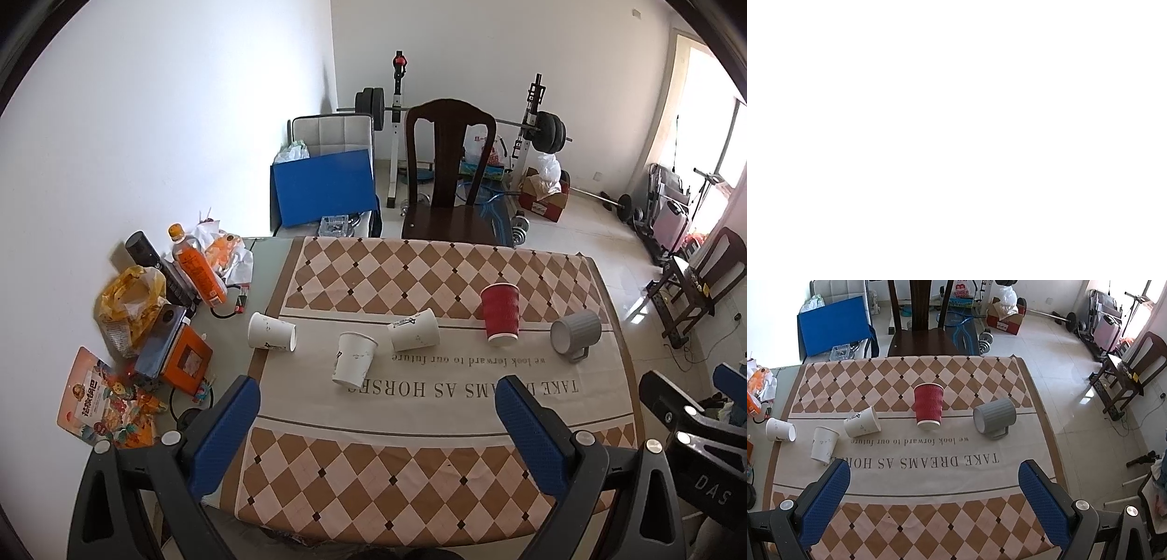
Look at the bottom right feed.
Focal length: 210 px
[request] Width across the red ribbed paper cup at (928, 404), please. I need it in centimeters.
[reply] 8.4 cm
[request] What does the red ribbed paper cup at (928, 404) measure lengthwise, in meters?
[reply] 0.129 m
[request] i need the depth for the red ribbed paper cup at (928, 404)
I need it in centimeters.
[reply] 55.9 cm
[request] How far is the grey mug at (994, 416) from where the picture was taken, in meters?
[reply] 0.540 m
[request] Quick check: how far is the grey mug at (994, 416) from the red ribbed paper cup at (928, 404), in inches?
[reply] 7.1 in
